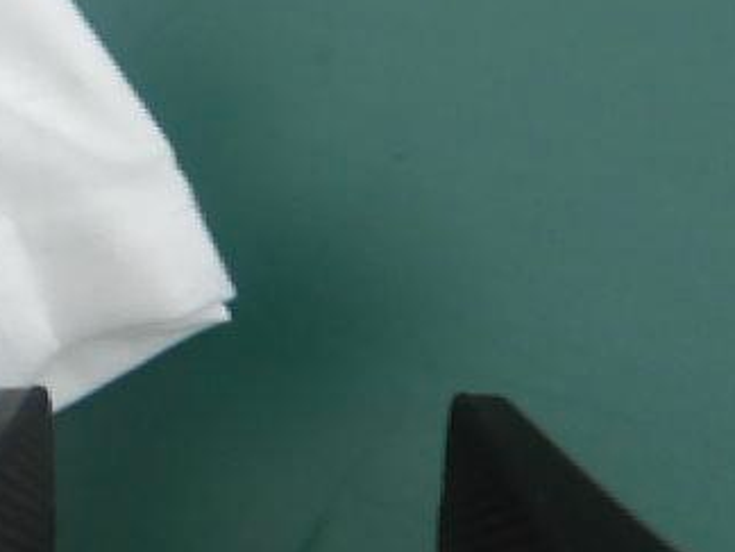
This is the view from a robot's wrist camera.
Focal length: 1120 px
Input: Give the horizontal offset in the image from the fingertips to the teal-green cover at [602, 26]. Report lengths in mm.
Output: right: 60
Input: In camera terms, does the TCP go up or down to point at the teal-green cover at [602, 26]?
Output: up
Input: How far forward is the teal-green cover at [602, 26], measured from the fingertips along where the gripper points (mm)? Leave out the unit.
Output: 83
